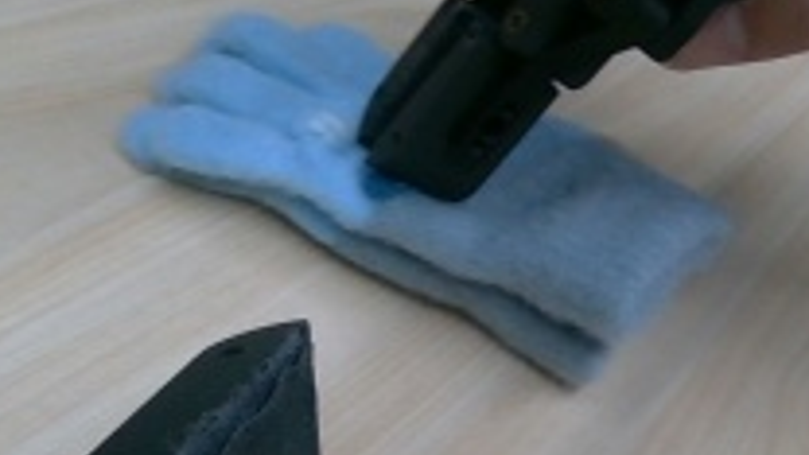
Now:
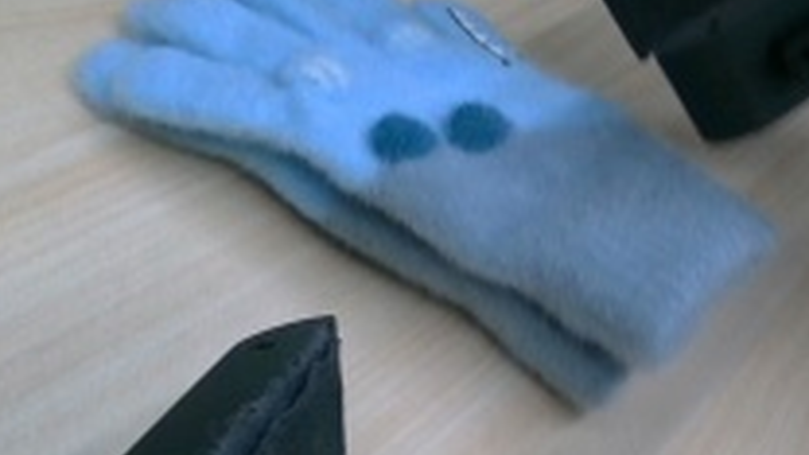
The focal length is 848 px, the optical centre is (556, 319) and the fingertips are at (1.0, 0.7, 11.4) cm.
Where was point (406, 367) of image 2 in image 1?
[416, 358]
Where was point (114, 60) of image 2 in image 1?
[150, 120]
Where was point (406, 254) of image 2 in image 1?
[405, 268]
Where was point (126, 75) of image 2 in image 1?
[160, 133]
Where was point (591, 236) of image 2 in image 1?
[558, 234]
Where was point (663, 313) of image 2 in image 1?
[623, 290]
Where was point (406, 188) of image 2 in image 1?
[398, 212]
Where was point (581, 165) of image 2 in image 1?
[550, 178]
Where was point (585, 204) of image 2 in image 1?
[552, 209]
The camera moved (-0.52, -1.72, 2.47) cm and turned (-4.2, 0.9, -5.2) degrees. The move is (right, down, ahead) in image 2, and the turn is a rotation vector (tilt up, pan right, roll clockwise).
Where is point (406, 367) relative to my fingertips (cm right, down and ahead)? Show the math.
In image 1: (416, 358)
Lens distortion: small
Without the rotation = (416, 358) rotated by (4.2, -0.9, 5.2) degrees = (402, 282)
Shift in y = 282 − 367 = -85 px
Pixels from centre = 282 − 319 = -37 px
Depth = (focal length × move down − pixels from centre × move ahead) / shift = (848 × (-1.72) − (-37) × 2.47) / (-85) = (-1458.56 − (-91.39)) / (-85) = -1367.17 / (-85) = 16.1 cm
Right of the camera = (x − centre x) × depth / focal length = (406 − 556) × 16.1 / 848 = -2.8 cm
Down from the camera = (y − centre y) × depth / focal length = (367 − 319) × 16.1 / 848 = 0.9 cm
Offset = (right, down, depth) − fingertips = (-2.8, 0.9, 16.1) − (1.0, 0.7, 11.4) = (-3.8, 0.2, 4.7) cm
Is that point where the fingertips would close? no
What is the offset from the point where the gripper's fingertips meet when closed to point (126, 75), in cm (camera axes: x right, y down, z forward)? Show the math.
In image 1: (160, 133)
Lens distortion: small
Without the rotation = (160, 133) rotated by (4.2, -0.9, 5.2) degrees = (157, 28)
Shift in y = 28 − 75 = -47 px
Pixels from centre = 28 − 319 = -291 px
Depth = (focal length × move down − pixels from centre × move ahead) / shift = (848 × (-1.72) − (-291) × 2.47) / (-47) = (-1458.56 − (-718.77)) / (-47) = -739.79 / (-47) = 15.7 cm
Right of the camera = (x − centre x) × depth / focal length = (126 − 556) × 15.7 / 848 = -8.0 cm
Down from the camera = (y − centre y) × depth / focal length = (75 − 319) × 15.7 / 848 = -4.5 cm
Offset = (right, down, depth) − fingertips = (-8.0, -4.5, 15.7) − (1.0, 0.7, 11.4) = (-9.0, -5.2, 4.3) cm
Is that point where the fingertips would close? no
